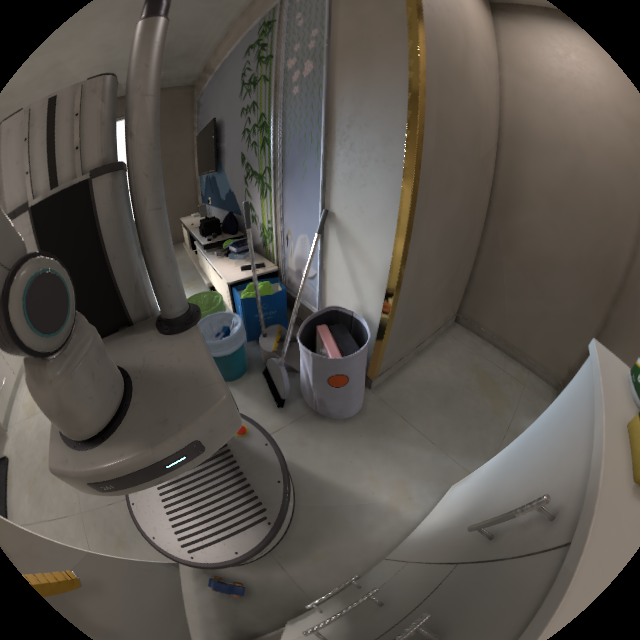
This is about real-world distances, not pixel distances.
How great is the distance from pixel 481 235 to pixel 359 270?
1025 mm

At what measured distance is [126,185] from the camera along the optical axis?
0.263 meters

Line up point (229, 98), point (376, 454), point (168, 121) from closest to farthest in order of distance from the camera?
1. point (376, 454)
2. point (229, 98)
3. point (168, 121)

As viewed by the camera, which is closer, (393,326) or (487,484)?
(487,484)

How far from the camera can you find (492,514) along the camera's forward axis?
23.3 cm

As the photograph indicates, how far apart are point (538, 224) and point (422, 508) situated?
158.5cm

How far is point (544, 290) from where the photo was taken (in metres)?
0.987

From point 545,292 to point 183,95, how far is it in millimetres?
4676

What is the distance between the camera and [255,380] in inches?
45.88

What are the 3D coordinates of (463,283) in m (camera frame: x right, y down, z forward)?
(0.974, -0.248, 1.390)

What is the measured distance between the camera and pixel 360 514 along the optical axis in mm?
647

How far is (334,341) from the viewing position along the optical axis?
894 mm

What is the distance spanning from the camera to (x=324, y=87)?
618 millimetres

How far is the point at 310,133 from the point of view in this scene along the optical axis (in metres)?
0.816

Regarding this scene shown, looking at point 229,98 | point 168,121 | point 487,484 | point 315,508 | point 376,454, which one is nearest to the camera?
point 487,484

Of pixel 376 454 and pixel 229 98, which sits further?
pixel 229 98

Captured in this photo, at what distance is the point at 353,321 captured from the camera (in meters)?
1.005

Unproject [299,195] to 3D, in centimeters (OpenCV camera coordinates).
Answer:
(-10.1, -61.2, 105.0)

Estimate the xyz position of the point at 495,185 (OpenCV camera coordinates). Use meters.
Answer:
(1.090, -0.836, 1.014)

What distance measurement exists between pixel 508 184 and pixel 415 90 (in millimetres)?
1024

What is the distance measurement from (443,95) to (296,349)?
1415 mm

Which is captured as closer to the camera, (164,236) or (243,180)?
(164,236)

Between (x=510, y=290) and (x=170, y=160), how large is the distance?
4230 millimetres
